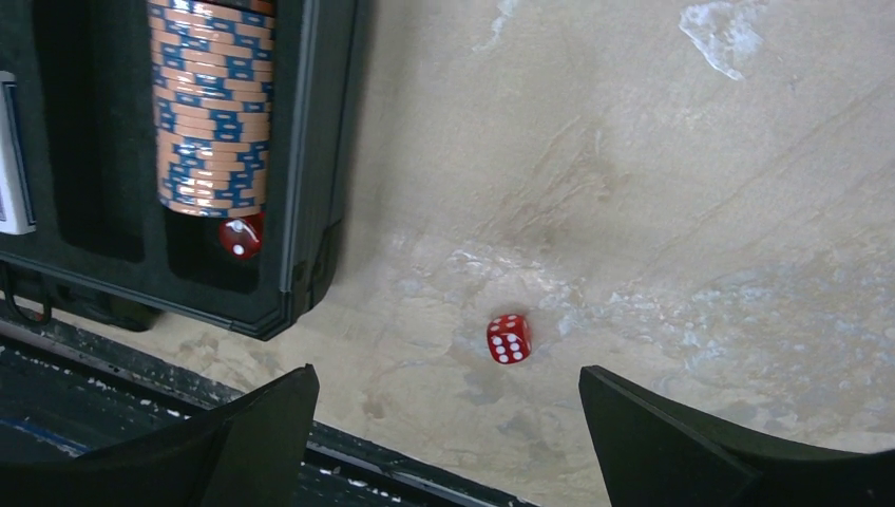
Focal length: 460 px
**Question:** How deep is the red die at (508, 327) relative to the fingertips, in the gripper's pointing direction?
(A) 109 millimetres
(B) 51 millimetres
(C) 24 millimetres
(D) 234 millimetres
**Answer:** (B) 51 millimetres

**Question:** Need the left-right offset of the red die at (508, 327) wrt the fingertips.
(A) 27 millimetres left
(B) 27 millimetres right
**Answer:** (B) 27 millimetres right

